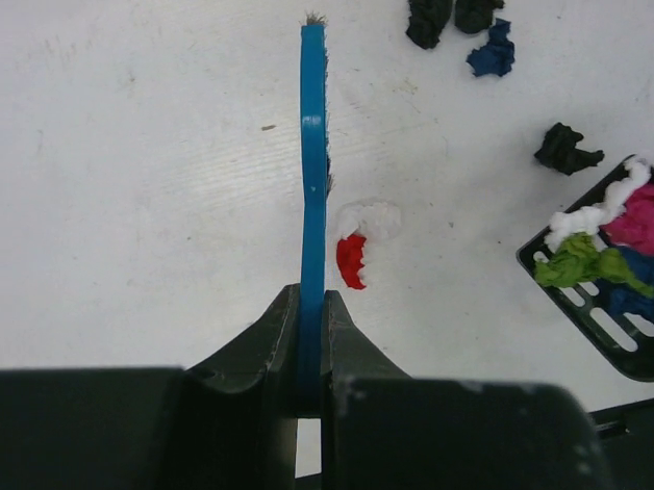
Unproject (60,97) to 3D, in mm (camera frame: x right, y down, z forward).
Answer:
(-232, -129, 355)

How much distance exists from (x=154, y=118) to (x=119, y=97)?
0.035 meters

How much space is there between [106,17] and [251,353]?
0.375m

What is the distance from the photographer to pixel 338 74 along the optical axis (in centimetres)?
35.1

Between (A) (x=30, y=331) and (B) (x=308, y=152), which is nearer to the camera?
(B) (x=308, y=152)

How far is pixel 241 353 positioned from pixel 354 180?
294mm

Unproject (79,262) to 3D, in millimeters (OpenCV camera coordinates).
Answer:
(-232, 17, 381)

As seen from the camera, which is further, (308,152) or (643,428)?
(643,428)

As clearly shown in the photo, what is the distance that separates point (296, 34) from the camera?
0.346 metres

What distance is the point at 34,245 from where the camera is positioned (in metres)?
0.378

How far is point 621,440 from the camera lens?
0.408 m

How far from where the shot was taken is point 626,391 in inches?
15.81

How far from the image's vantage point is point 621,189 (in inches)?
9.41

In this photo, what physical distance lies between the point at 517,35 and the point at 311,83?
0.294 metres

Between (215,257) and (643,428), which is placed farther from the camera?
(643,428)

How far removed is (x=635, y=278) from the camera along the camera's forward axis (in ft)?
0.815

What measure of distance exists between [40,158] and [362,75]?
0.296 metres

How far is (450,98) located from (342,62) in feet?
0.322

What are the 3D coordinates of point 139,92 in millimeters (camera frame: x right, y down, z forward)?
(-163, -133, 354)

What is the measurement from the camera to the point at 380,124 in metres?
0.358

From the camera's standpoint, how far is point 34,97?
0.355 m

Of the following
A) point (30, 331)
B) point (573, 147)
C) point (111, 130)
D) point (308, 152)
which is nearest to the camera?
point (308, 152)

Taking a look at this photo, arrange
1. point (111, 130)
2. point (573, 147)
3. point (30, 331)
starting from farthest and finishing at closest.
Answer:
point (30, 331) → point (111, 130) → point (573, 147)
